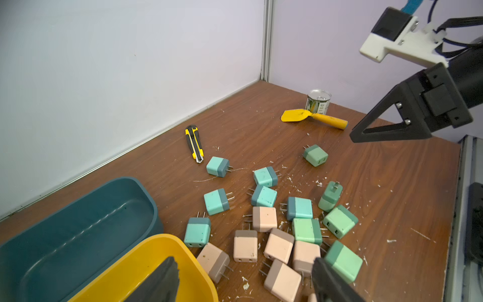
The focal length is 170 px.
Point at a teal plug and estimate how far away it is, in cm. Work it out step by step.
Location: (331, 196)
Opposite edges: (323, 210), (338, 182)
Size in pixels = √((338 - 323)² + (210 - 182)²) = 32 px
Physical size ≈ 6.1 cm
Distance from the camera = focal length · physical size / size in pixels = 170 · 6.1 / 32 = 32.4 cm
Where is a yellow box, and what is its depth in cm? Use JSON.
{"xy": [113, 286], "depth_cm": 24.7}
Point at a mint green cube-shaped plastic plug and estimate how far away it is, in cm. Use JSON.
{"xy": [341, 258], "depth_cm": 26.9}
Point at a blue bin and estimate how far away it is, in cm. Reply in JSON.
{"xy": [56, 257], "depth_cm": 31.3}
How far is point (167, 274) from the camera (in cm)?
8.1
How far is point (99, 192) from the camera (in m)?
0.336
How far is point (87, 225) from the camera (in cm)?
34.2
